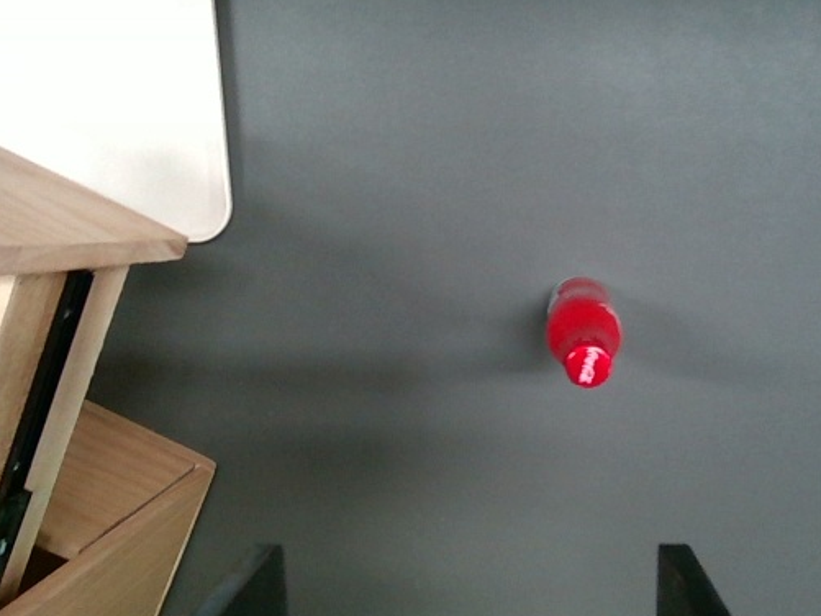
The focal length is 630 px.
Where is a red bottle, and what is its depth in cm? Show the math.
Position in the image: (582, 318)
Endpoints: (548, 332), (620, 332)
Size in the image = 620 − 548 = 72 px
Physical size ≈ 4.9 cm
Depth = focal length × physical size ÷ size in the image = 630 × 4.9 ÷ 72 = 42.9 cm
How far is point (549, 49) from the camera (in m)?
0.505
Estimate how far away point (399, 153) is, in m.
0.533
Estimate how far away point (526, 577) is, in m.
0.620
